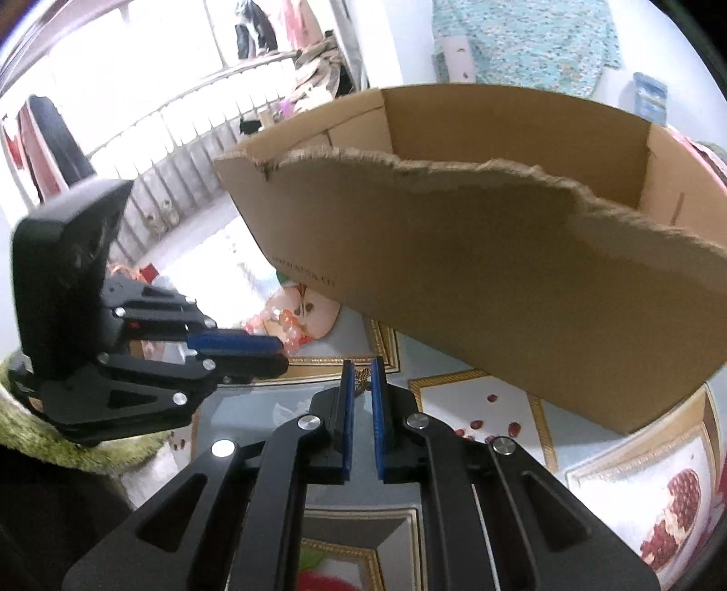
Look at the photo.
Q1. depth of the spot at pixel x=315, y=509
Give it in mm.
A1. 111 millimeters

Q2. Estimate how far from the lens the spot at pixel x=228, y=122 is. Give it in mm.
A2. 1886 millimeters

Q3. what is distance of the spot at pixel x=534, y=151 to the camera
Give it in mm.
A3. 203 millimeters

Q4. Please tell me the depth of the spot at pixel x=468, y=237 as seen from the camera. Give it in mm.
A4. 81 millimeters

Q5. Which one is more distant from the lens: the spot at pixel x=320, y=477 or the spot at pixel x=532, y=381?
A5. The spot at pixel x=532, y=381

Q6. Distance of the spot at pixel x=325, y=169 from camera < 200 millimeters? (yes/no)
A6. Yes

